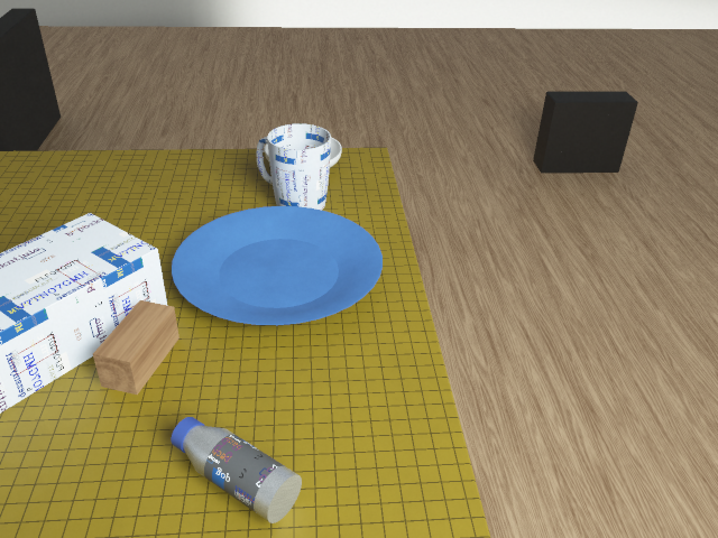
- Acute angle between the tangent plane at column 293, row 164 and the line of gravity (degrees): 2
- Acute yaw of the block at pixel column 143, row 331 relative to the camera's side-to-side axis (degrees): 75
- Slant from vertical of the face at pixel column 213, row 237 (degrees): 67
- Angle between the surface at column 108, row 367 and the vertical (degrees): 0
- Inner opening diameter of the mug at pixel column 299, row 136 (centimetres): 9
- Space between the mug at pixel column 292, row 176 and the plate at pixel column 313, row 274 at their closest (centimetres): 1
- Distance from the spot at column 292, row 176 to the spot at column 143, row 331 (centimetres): 34
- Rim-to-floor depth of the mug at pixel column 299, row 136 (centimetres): 10
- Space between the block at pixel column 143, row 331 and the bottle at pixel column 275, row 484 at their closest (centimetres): 9
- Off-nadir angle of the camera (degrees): 55
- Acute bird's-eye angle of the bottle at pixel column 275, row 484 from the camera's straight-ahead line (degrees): 56
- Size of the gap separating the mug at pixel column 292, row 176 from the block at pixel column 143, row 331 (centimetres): 29
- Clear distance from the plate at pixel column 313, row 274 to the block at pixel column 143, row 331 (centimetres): 3
